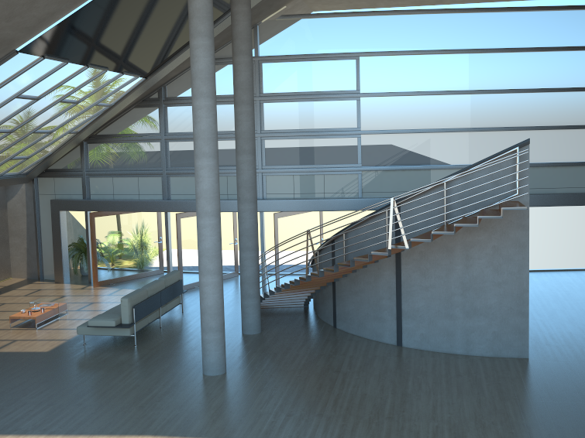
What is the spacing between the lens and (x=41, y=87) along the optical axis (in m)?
13.1

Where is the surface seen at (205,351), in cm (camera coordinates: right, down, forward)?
(-138, 211, 1104)

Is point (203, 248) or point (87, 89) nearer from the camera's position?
point (203, 248)

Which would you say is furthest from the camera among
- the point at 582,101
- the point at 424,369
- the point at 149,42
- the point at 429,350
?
the point at 582,101

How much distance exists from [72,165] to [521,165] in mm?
12292

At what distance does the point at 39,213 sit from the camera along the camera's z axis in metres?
19.3

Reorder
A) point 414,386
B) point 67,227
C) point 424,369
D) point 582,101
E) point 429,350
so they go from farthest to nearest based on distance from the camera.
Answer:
point 67,227 → point 582,101 → point 429,350 → point 424,369 → point 414,386

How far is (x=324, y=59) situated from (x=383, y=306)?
682 centimetres

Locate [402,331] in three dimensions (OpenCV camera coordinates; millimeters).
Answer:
(1952, 1997, 12176)

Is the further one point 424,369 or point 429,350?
point 429,350

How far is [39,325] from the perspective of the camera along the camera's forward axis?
1453cm

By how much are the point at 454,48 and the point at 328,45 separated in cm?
299

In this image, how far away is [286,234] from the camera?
17.0m

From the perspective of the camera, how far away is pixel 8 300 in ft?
55.6

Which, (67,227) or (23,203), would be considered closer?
(23,203)

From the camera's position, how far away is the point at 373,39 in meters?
16.3

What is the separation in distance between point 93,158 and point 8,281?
172 inches

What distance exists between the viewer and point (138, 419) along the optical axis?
9.40 m

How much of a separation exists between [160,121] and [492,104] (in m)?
8.26

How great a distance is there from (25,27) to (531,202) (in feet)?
38.0

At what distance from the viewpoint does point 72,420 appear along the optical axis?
9.46 meters

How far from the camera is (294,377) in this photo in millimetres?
10845

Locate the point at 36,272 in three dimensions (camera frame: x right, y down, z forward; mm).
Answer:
(-7138, 1500, 19492)
